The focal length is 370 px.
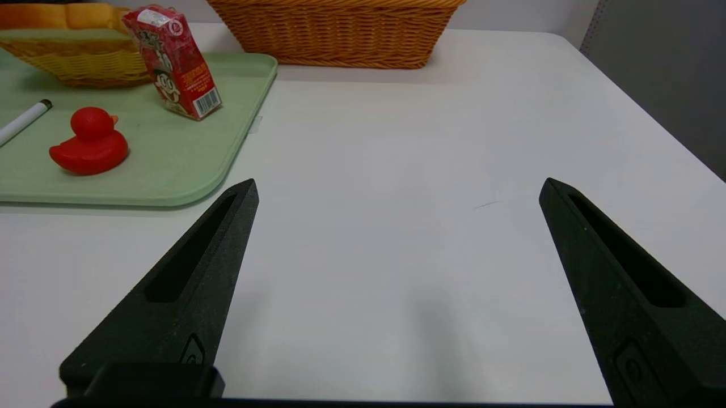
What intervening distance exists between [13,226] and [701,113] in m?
0.914

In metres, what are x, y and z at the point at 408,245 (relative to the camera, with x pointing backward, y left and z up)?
(-0.238, -0.027, -0.025)

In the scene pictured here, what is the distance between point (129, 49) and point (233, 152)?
16.5 centimetres

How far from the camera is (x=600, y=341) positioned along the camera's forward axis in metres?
0.084

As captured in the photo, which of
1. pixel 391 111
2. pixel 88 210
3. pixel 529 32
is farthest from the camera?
pixel 529 32

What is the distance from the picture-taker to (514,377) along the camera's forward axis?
0.176m

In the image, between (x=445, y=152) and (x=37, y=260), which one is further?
(x=445, y=152)

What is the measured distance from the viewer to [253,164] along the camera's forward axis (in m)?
0.300

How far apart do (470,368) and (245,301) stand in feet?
0.406

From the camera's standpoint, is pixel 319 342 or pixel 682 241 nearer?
pixel 319 342

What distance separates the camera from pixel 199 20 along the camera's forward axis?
0.563 metres

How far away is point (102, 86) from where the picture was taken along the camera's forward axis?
0.392 metres

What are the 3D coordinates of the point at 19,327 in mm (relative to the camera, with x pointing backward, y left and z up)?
(-192, 182, -63)

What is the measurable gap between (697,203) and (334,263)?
0.894 ft

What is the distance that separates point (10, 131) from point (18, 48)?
0.286ft

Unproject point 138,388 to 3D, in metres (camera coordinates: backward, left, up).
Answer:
(-0.054, 0.034, -0.027)

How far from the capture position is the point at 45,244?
233 millimetres

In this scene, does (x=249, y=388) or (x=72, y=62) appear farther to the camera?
(x=72, y=62)

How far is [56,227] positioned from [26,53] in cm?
22.3

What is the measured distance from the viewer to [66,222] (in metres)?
0.247

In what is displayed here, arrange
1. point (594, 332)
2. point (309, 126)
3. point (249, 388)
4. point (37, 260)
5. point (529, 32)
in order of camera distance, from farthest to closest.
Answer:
point (529, 32), point (309, 126), point (37, 260), point (249, 388), point (594, 332)

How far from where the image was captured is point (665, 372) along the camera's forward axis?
64 mm

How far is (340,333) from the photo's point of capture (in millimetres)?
192
